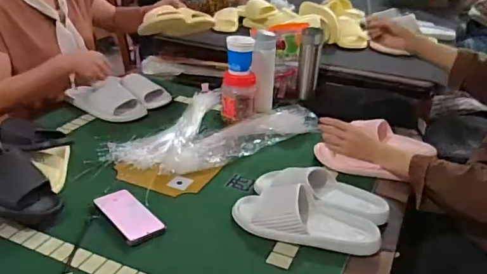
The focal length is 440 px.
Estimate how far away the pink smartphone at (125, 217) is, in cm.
82.6
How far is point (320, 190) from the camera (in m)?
0.846
